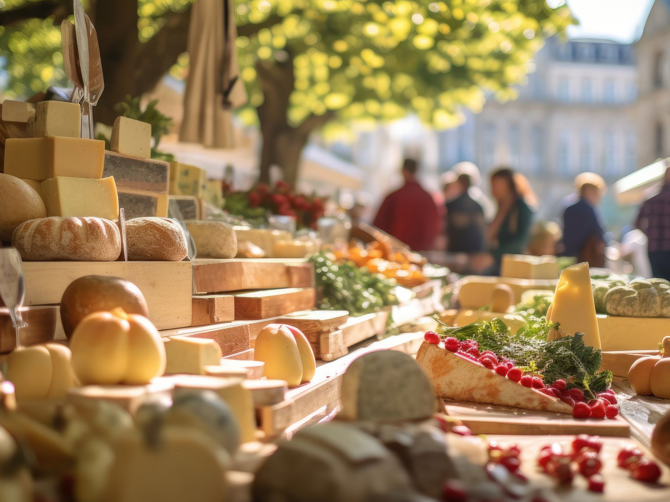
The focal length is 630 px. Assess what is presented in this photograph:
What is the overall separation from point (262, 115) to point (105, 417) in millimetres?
8032

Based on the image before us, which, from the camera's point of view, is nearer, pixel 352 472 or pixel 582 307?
pixel 352 472

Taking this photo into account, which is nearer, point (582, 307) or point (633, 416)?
point (633, 416)

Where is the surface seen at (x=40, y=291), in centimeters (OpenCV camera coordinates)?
(-101, 14, 216)

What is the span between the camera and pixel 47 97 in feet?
11.7

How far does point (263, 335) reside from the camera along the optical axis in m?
2.35

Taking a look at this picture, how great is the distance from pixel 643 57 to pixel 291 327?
105ft

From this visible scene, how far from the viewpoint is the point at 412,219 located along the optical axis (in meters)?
7.99

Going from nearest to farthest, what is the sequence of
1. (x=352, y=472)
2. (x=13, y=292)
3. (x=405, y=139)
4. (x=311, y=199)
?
(x=352, y=472) → (x=13, y=292) → (x=311, y=199) → (x=405, y=139)

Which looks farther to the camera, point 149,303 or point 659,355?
point 659,355

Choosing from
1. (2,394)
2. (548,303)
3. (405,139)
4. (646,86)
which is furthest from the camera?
(405,139)

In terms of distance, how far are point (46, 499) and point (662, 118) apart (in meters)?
32.1

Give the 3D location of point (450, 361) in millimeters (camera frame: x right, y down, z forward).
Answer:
(472, 454, 2568)

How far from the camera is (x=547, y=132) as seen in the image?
41019 mm

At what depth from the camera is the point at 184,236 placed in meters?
2.68

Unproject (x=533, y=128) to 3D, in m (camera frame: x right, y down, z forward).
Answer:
(13.03, -8.01, 41.06)

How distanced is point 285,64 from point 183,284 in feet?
22.6

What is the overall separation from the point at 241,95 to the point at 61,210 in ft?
10.2

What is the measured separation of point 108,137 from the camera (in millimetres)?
4116

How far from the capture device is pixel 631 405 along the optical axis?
262 cm

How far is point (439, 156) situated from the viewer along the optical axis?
40.4 m

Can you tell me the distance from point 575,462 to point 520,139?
136 feet

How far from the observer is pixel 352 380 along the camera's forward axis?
1709mm
